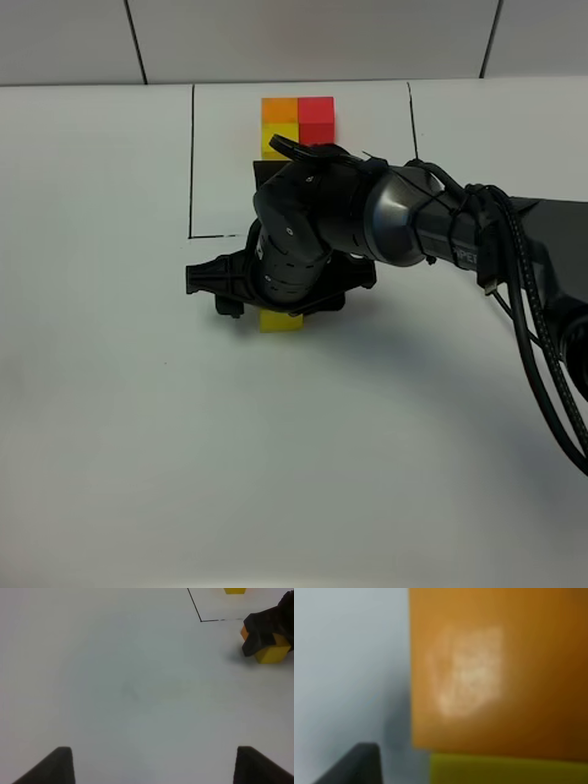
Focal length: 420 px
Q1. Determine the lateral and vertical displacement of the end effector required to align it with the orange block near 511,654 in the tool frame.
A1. 0.6 centimetres right and 3.8 centimetres up should do it.

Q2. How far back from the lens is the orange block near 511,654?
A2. Around 9.2 centimetres.

